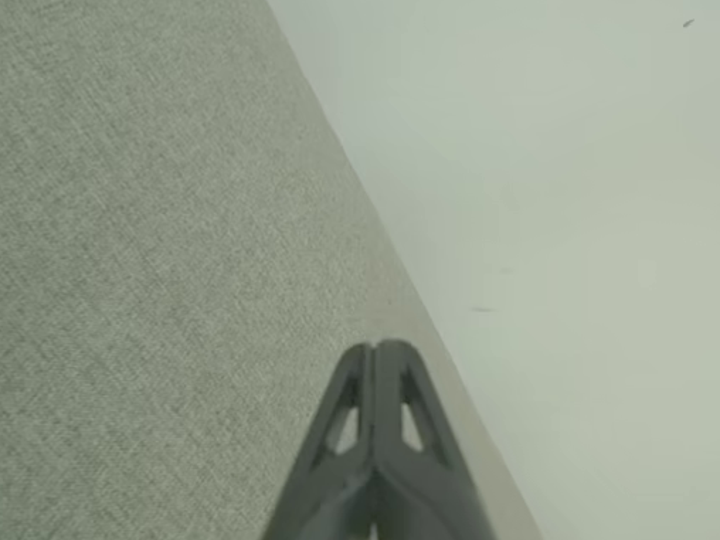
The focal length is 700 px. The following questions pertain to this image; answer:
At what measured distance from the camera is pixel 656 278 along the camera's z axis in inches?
25.37

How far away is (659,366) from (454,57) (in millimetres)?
370

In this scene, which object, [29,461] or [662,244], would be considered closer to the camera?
[29,461]

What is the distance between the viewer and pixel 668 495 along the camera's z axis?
751 millimetres

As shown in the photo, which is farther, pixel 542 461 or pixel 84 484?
pixel 542 461

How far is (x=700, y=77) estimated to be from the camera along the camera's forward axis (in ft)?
1.872

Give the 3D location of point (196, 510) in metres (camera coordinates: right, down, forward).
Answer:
(-0.053, 0.078, 0.215)

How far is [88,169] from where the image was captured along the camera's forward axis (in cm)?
22.8

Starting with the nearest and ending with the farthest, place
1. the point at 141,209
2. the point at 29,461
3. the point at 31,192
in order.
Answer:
the point at 29,461 < the point at 31,192 < the point at 141,209

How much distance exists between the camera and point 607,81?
1.899ft

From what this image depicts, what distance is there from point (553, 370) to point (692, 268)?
16.5 centimetres

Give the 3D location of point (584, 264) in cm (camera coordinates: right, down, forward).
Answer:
(21.3, -0.5, 64.5)

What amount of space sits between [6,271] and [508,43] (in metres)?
0.480

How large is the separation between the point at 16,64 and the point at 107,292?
0.075 m

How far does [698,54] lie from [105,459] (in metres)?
0.558

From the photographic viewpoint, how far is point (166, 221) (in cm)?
25.1

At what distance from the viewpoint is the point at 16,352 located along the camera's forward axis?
181 mm

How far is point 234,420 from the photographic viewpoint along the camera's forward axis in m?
0.248

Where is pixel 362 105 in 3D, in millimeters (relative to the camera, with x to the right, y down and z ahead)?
(3, -141, 606)

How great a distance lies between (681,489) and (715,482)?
3.7 cm

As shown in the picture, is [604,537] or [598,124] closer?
[598,124]

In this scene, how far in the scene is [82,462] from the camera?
0.610ft

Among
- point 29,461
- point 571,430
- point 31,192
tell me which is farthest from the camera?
point 571,430
